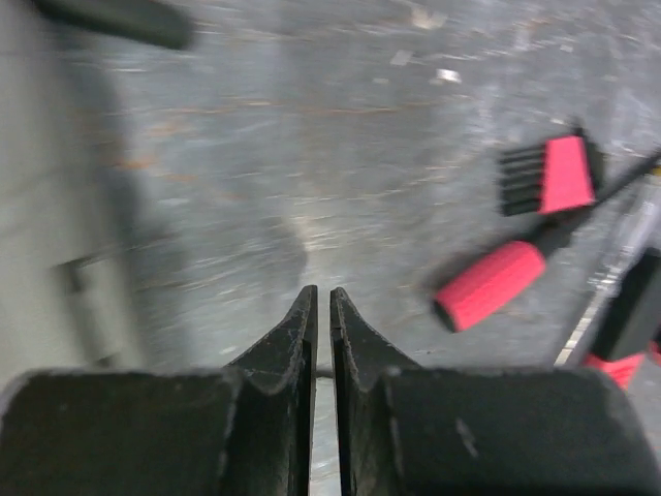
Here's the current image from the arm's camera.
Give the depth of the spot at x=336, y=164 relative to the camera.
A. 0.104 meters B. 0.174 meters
B. 0.174 meters
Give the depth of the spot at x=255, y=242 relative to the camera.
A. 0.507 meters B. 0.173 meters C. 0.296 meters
B. 0.173 meters
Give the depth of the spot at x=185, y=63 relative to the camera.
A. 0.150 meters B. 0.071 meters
A. 0.150 meters
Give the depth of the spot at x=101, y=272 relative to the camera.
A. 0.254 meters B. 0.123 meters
B. 0.123 meters
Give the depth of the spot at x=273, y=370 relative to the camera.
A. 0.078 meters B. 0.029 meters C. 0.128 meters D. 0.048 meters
A. 0.078 meters
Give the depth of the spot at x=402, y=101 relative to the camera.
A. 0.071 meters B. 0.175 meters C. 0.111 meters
B. 0.175 meters
